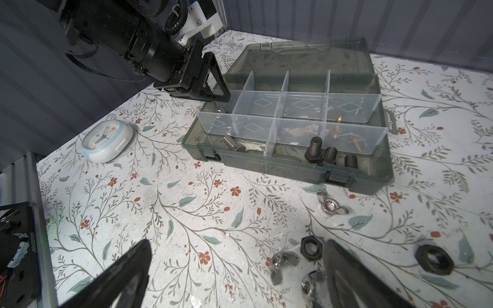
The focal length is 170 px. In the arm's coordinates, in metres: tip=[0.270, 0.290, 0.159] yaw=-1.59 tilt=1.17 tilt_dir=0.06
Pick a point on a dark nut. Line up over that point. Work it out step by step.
Dark nut: pixel (312, 257)
Spot straight below the gripper: (262, 280)
Offset right in the picture ≈ 0.060 m
Offset up in the picture ≈ 0.019 m
Picture right, in the arm's axes = (cos(yaw), sin(yaw)) = (cos(-1.59), sin(-1.59)) = (-0.019, -1.000)
Picture up, in the arm's axes = (-sin(yaw), cos(yaw)) = (1.000, -0.019)
Move = offset right · picture right + offset up · picture up = 0.060 · (-0.019, -1.000) + 0.019 · (1.000, -0.019) = (0.018, -0.060) m
New position = tip + move = (0.270, 0.290) + (0.018, -0.060) = (0.288, 0.230) m
Length of the move = √(0.018² + (-0.060)²) = 0.063 m
Lined up before the move (within 0.02 m)? 0.063 ≥ 0.02, so no
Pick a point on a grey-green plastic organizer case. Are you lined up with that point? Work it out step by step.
Grey-green plastic organizer case: pixel (321, 99)
Spot straight below the gripper: (262, 280)
Offset right in the picture ≈ 0.117 m
Offset up in the picture ≈ 0.216 m
Picture right, in the arm's axes = (cos(yaw), sin(yaw)) = (cos(-1.59), sin(-1.59)) = (-0.019, -1.000)
Picture up, in the arm's axes = (-sin(yaw), cos(yaw)) = (1.000, -0.019)
Move = offset right · picture right + offset up · picture up = 0.117 · (-0.019, -1.000) + 0.216 · (1.000, -0.019) = (0.214, -0.121) m
New position = tip + move = (0.270, 0.290) + (0.214, -0.121) = (0.484, 0.169) m
Length of the move = √(0.214² + (-0.121)²) = 0.246 m
Lined up (within 0.02 m)? 0.246 ≥ 0.02, so no
